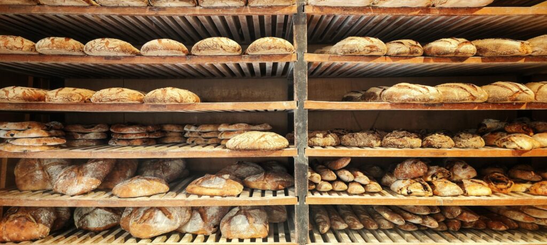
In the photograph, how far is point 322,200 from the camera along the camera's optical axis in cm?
253

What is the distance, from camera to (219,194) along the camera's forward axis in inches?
102

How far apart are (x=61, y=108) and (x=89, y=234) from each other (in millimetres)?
1394

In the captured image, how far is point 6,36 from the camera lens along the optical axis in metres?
2.42

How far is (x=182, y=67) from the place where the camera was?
2.88m

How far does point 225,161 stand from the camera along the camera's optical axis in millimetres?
3562

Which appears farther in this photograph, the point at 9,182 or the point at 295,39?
the point at 9,182

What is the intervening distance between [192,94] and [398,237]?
2.70 metres

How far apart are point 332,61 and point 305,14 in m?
0.55

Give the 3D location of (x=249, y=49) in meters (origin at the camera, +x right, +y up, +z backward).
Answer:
(-0.24, 0.73, -2.46)

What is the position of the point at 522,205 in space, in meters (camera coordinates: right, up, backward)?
(2.72, -0.91, -2.70)

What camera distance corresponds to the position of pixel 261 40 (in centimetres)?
243

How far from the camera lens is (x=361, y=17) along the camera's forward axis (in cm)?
264

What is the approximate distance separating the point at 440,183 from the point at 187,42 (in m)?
3.51

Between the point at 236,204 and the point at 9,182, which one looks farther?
the point at 9,182

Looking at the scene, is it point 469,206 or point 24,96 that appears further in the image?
point 469,206

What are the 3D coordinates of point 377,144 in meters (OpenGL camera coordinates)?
(1.16, -0.25, -2.73)

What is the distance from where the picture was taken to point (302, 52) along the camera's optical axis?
2.51m

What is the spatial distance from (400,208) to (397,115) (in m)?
1.30

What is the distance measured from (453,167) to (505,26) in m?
1.70

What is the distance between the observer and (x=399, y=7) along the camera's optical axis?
249cm
